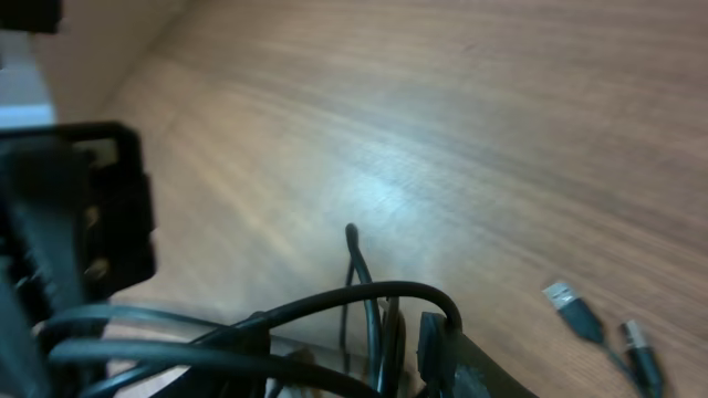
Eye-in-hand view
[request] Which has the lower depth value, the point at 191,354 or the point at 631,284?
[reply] point at 191,354
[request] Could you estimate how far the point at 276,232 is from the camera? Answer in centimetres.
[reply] 32.3
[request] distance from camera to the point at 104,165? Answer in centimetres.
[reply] 14.1
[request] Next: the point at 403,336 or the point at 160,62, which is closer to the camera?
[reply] point at 403,336
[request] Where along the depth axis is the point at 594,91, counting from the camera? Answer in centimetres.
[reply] 24.4
